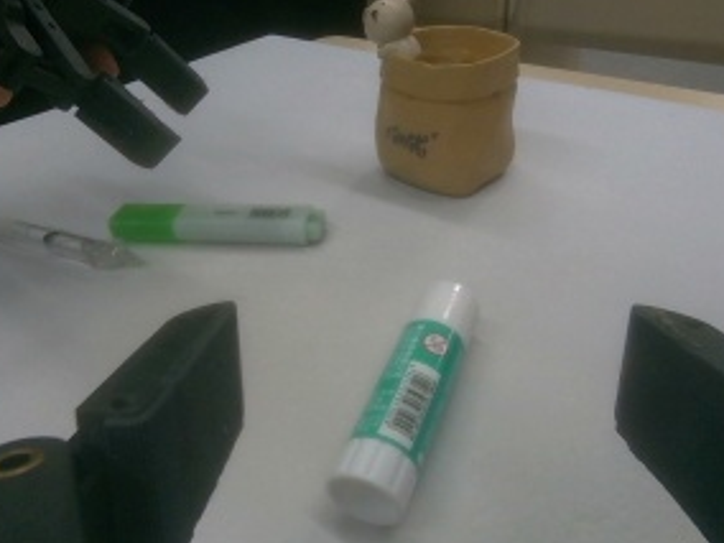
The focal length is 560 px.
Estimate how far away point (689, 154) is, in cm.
35.3
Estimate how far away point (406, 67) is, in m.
0.29
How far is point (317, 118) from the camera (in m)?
0.44
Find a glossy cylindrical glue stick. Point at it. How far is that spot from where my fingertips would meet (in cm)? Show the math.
Where the fingertips would meet: at (422, 330), depth ≈ 11.2 cm
Glossy cylindrical glue stick: at (409, 398), depth ≈ 18.1 cm
Forward = object depth - fingertip depth = 18.1 - 11.2 = 6.9 cm
Right of the fingertips ≈ 0.1 cm
Down from the fingertips ≈ 2.6 cm
Total distance = √(forward² + right² + down²) = √(6.9² + 0.1² + 2.6²) = 7.4 cm
